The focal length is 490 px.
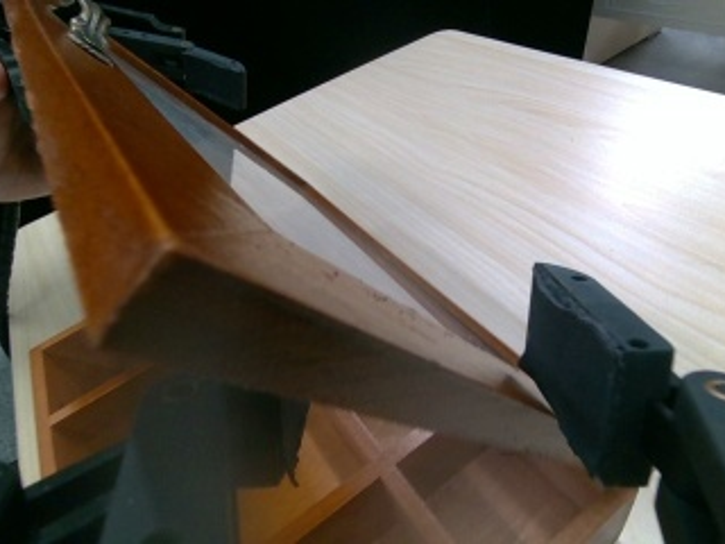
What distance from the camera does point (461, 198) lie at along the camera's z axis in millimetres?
398

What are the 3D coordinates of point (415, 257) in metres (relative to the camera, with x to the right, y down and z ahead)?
(0.039, -0.011, 0.361)

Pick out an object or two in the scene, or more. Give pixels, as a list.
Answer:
- lid [128,205]

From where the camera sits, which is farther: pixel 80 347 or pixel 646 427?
pixel 80 347

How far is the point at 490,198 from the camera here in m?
0.390

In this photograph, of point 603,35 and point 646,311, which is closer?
point 646,311

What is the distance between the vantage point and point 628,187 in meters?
0.363

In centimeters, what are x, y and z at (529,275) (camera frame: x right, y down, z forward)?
(11.0, 0.2, 32.2)

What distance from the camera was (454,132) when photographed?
1.559 feet

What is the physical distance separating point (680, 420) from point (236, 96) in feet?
0.920

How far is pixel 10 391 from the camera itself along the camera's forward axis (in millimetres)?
1393

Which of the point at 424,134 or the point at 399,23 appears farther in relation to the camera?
the point at 399,23

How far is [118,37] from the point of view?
282 millimetres

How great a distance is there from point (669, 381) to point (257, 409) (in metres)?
0.059

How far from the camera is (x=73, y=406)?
262 millimetres

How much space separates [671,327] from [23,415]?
0.411m

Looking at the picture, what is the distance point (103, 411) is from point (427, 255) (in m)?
0.225

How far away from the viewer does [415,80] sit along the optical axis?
1.903 feet
